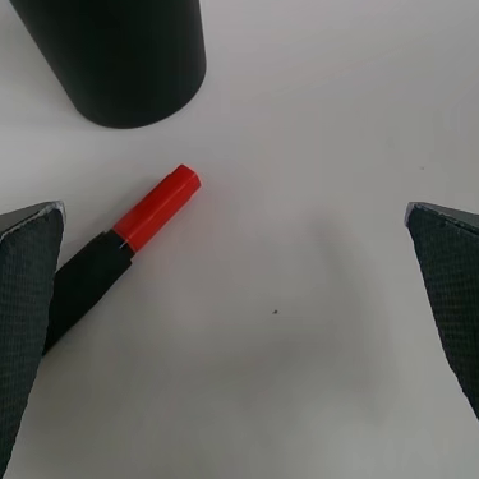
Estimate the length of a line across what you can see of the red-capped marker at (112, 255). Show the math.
Actual size ~ 1.4 cm
Opposite edges: (95, 237), (126, 269)
Apparent size = sqrt((126 - 95)**2 + (269 - 237)**2) = 45 px
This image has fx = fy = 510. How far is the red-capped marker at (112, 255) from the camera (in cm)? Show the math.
Depth = focal length * actual size / apparent size = 510 * 1.4 / 45 = 15.9 cm
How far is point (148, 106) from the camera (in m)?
0.19
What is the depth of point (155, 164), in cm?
18.3
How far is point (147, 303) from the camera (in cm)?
15.1
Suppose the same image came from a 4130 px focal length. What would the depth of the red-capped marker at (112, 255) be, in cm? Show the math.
Depth = focal length * actual size / apparent size = 4130 * 1.4 / 45 = 128.5 cm
